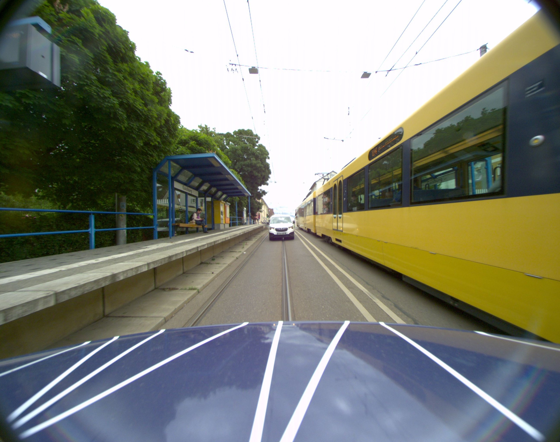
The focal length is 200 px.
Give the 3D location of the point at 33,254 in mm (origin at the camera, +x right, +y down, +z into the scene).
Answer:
(-7495, 953, 5952)

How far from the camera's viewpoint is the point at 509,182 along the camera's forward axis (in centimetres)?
190

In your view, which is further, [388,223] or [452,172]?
[452,172]

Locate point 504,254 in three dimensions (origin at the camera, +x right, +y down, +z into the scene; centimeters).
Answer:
(221, 32, 195)

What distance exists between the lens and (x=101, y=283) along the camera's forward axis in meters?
2.55

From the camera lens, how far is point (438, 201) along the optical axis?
3343 mm

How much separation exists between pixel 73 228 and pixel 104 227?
1093 millimetres

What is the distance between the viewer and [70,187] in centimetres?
687

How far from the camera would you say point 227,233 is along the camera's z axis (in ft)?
37.1

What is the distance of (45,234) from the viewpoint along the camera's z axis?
245 inches

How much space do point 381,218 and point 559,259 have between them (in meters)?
2.80

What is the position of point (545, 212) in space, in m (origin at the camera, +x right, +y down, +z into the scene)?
(2.21, -0.09, 1.65)

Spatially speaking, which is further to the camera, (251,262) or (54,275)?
(251,262)

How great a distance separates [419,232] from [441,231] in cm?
45

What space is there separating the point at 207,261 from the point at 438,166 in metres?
7.82

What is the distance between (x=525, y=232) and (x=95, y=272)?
5.42m

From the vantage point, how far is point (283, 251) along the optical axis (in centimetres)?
1019

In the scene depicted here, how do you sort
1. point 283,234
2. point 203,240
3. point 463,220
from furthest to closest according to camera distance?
point 283,234 → point 203,240 → point 463,220

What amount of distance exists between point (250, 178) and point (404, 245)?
26.1 m

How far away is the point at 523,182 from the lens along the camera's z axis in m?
1.78

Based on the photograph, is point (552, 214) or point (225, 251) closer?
point (552, 214)

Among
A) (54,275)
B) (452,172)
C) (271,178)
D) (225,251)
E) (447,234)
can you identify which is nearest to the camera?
(447,234)

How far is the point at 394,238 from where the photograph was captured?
12.6 feet
